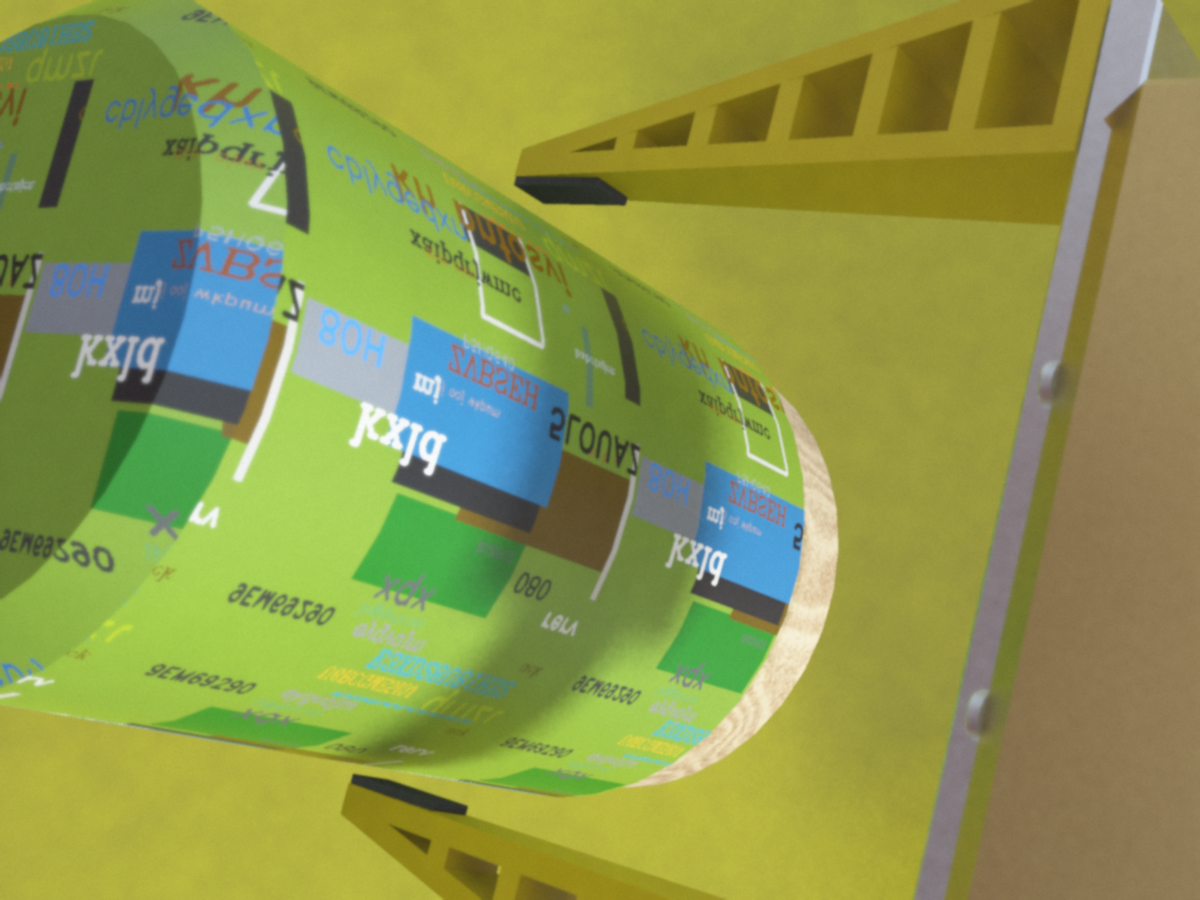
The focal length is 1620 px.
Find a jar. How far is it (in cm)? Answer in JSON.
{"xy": [365, 440], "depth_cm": 17.6}
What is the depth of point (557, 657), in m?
0.21
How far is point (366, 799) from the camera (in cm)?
21.8
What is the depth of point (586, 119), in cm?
156.0
